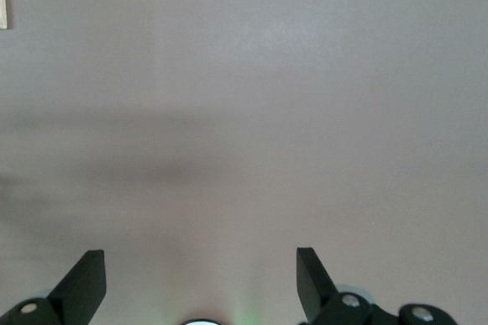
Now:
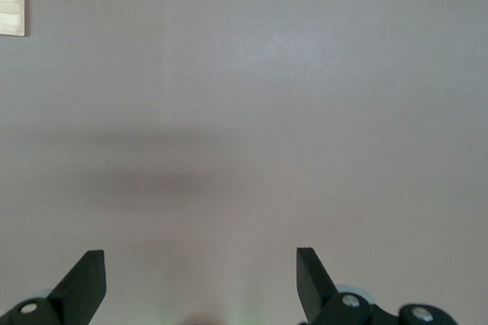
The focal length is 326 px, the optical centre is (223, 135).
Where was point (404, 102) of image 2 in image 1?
[407, 89]
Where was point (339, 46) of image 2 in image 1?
[340, 32]
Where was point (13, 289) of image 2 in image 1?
[10, 289]
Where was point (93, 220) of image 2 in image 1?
[89, 218]
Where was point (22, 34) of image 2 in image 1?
[4, 26]
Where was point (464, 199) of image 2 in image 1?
[467, 187]
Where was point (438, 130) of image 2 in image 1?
[442, 117]
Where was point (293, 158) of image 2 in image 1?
[293, 150]
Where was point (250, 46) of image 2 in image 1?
[247, 34]
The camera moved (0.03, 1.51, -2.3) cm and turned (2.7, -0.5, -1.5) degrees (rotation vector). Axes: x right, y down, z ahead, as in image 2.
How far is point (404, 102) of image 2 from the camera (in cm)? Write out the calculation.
Same point in image 1: (407, 89)
Lens distortion: small
Corrected for the turn = (407, 89) rotated by (-2.7, 0.5, 1.5) degrees = (411, 109)
Disparity in x = 411 - 404 = 7 px, too small to triangulate
Estimated depth: about 61.0 cm
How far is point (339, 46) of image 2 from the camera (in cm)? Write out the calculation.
Same point in image 1: (340, 32)
Lens distortion: small
Corrected for the turn = (340, 32) rotated by (-2.7, 0.5, 1.5) degrees = (344, 51)
Disparity in x = 344 - 339 = 5 px, too small to triangulate
Estimated depth: about 59.5 cm
